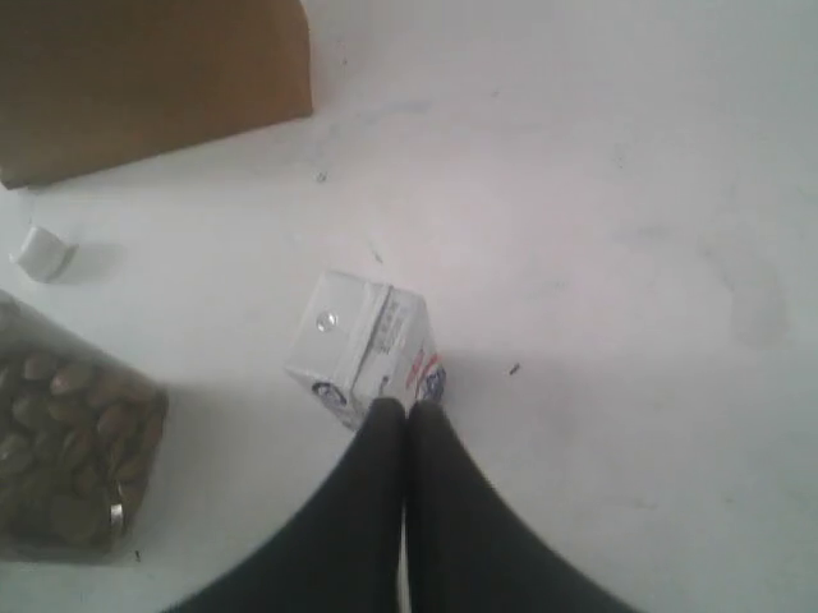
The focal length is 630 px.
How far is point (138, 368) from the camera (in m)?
0.357
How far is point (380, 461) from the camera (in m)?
0.092
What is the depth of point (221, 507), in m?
0.315
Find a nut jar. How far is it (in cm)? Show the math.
Position in the image: (81, 415)
Edges: (83, 342), (83, 557)
Span in the image = 557 − 342 = 215 px
Real span ≈ 9.8 cm
Depth = focal length × real span ÷ span in the image = 630 × 9.8 ÷ 215 = 28.7 cm
